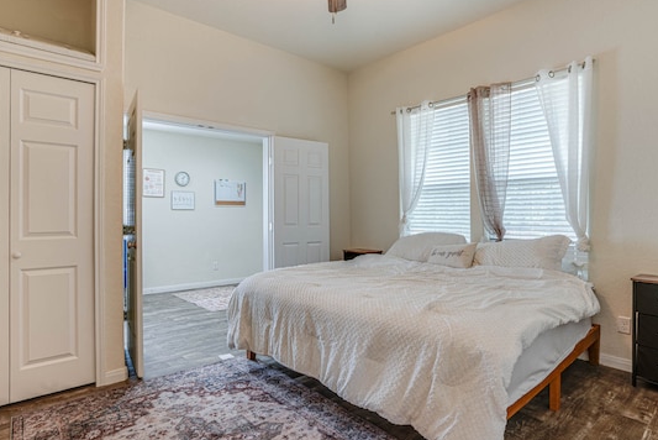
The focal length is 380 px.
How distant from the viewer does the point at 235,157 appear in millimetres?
6480

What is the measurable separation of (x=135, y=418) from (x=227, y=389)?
55cm

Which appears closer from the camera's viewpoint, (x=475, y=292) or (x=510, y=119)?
(x=475, y=292)

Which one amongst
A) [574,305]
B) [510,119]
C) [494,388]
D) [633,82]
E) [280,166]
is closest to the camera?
[494,388]

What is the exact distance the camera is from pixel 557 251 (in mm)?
2875

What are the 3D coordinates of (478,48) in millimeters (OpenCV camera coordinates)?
(1426, -1635, 3643)

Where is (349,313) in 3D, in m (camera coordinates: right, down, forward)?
(0.11, 0.49, 2.03)

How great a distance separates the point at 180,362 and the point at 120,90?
202 centimetres

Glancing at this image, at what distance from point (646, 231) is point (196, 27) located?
13.6 feet

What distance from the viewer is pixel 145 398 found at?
2.33 m

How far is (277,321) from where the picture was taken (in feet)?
8.15

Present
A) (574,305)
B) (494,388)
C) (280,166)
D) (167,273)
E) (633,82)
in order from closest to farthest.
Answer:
(494,388) → (574,305) → (633,82) → (280,166) → (167,273)

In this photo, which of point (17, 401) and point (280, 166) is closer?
point (17, 401)

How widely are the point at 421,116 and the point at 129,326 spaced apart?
133 inches

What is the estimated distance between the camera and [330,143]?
192 inches

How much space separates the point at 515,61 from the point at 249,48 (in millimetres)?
2640

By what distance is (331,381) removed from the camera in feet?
6.84

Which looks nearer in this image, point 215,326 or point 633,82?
point 633,82

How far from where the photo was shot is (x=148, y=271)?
559 cm

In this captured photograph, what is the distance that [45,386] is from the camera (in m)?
2.33

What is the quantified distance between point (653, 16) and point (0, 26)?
450cm

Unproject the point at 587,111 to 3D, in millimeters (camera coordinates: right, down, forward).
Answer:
(1965, -824, 2915)

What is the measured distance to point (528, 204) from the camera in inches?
131
